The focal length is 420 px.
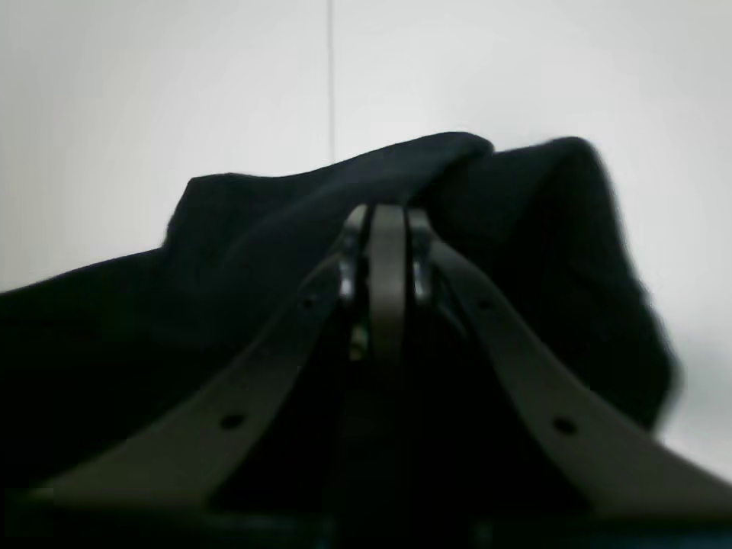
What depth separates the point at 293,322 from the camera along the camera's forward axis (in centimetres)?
8.2

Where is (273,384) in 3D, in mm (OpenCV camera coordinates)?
(-14, 17, 66)

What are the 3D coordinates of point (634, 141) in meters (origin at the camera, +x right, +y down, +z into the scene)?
(0.112, -0.056, 0.167)

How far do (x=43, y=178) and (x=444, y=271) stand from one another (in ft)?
1.053

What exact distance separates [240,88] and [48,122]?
16.0 centimetres

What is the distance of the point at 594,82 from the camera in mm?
177

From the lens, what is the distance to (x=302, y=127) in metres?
0.229

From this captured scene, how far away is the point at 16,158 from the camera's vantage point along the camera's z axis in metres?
0.313

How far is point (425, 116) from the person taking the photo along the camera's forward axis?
0.669ft

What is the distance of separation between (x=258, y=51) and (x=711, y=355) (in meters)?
0.271

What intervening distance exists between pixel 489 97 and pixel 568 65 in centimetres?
3.7

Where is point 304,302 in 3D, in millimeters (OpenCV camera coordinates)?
(-13, 6, 88)

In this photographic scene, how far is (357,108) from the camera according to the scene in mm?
218

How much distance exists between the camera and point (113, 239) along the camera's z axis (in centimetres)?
26.8

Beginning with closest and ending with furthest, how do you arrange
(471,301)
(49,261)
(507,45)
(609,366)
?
1. (471,301)
2. (609,366)
3. (507,45)
4. (49,261)

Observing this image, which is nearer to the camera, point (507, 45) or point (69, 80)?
point (507, 45)

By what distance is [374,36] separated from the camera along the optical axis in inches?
8.73

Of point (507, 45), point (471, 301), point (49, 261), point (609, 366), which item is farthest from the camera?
point (49, 261)

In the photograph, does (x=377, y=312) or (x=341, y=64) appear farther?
(x=341, y=64)

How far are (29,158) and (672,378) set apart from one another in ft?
1.322

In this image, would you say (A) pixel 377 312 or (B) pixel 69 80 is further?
(B) pixel 69 80

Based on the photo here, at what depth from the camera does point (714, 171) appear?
155 millimetres

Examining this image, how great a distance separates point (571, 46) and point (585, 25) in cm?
1.1
